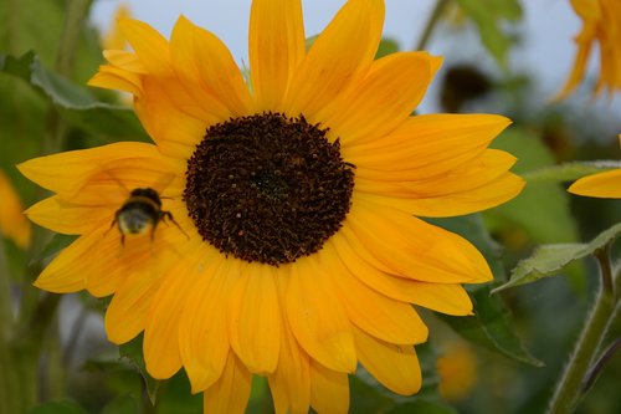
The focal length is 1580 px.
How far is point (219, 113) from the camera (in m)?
0.504
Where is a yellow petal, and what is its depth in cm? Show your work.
Location: (426, 146)
Edges: (348, 161), (509, 123)
Size in the image = √((509 − 348)² + (161 − 123)²) = 165 px
Actual size ≈ 5.0 cm
Distance = focal length × actual size / size in the image = 1580 × 5.0 / 165 = 47.9 cm
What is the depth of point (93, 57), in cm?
67.7
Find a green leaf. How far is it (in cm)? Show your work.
Location: (486, 305)
Edges: (463, 216), (502, 353)
Size in the image = √((502 − 463)² + (353 − 216)²) = 142 px
Actual size ≈ 4.6 cm
Distance = focal length × actual size / size in the image = 1580 × 4.6 / 142 = 51.2 cm
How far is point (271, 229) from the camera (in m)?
0.527
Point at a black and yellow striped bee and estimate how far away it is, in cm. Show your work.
Location: (142, 214)
Edges: (111, 225), (169, 211)
Size in the image = √((169 − 111)² + (225 − 211)²) = 60 px
Actual size ≈ 1.8 cm
Distance = focal length × actual size / size in the image = 1580 × 1.8 / 60 = 47.4 cm
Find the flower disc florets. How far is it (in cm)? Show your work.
Location: (267, 188)
Edges: (186, 184), (352, 190)
Size in the image = √((352 − 186)² + (190 − 184)²) = 166 px
Actual size ≈ 5.5 cm
Distance = focal length × actual size / size in the image = 1580 × 5.5 / 166 = 52.3 cm
